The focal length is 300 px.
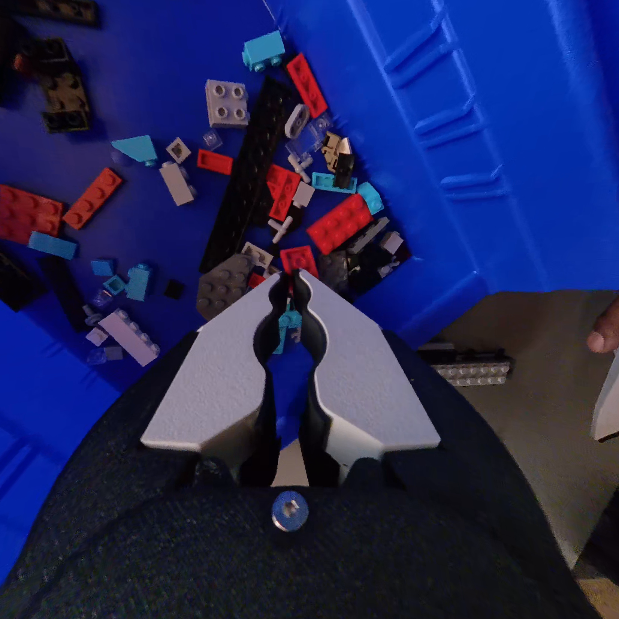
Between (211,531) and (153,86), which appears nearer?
(211,531)

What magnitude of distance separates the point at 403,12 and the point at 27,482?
201 mm

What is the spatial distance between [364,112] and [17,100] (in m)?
0.147

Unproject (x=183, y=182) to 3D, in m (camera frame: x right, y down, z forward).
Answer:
(-0.056, -0.056, 0.129)

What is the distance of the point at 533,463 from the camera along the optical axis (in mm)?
280

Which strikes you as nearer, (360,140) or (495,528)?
(495,528)

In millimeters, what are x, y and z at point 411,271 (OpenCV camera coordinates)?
(56, -21, 173)

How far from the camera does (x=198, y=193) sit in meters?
0.146

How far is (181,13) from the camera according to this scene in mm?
124

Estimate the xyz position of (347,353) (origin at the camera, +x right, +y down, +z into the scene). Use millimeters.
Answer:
(10, 13, 89)

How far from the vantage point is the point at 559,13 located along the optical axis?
6.8 centimetres

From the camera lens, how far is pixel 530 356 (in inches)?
9.52

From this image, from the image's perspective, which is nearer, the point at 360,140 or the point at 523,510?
the point at 523,510

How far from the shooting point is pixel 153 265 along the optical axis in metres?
0.151

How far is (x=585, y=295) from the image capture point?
237 mm

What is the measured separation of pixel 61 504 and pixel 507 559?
7.5 cm

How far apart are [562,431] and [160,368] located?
0.336 metres

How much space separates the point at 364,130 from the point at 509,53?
6.8 centimetres

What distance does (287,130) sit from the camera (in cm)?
14.2

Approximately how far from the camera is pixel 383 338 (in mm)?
95

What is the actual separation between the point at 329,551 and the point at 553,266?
0.392 feet
